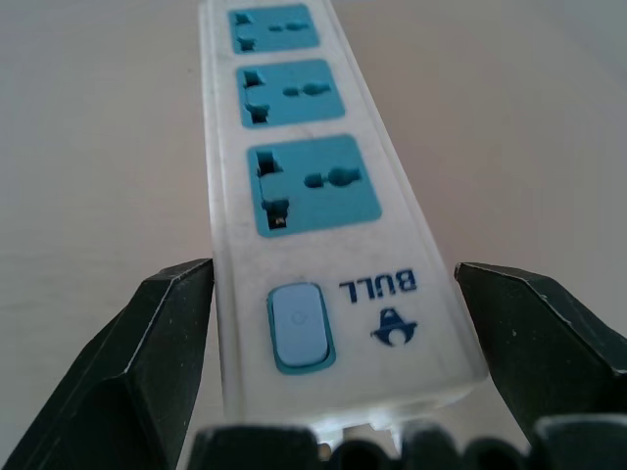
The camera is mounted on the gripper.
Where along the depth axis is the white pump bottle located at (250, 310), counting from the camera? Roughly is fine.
can't see any white pump bottle

Compute the depth of the small blue switch in camera coordinates. Roughly is fine.
8 cm

